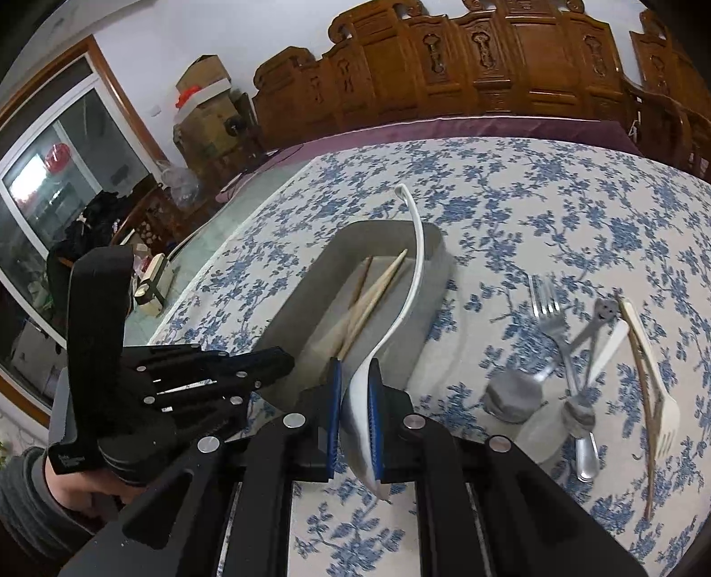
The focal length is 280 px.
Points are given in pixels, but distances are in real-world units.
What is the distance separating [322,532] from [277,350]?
0.500 feet

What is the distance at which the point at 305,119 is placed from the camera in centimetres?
142.0

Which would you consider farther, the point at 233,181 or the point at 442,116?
the point at 233,181

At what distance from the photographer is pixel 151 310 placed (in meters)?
0.499

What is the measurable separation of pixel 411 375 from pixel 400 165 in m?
0.419

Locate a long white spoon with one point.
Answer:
[420,254]

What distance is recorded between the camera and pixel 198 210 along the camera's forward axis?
1.609 metres

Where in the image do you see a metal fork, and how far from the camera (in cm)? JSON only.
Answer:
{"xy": [547, 306], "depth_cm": 20.4}

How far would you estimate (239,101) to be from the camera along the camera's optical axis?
158.6 cm

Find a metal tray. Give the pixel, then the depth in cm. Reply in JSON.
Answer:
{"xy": [305, 306], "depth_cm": 28.0}

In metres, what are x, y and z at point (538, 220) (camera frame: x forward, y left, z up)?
(0.273, -0.220, 0.084)

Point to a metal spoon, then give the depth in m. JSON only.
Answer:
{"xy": [512, 396], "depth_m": 0.164}

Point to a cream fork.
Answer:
(665, 423)

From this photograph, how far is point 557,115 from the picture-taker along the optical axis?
0.690 metres

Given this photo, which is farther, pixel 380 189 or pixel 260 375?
pixel 380 189

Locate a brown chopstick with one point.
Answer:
(646, 401)

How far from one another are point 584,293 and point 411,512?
23.8cm

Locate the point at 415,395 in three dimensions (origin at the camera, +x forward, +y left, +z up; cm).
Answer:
(20.6, -4.8, -8.5)

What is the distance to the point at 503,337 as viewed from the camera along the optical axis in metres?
0.207

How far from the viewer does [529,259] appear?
0.246 metres

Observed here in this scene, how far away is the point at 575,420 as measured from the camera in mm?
135

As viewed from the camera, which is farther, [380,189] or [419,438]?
[380,189]

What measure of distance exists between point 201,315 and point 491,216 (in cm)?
46.3
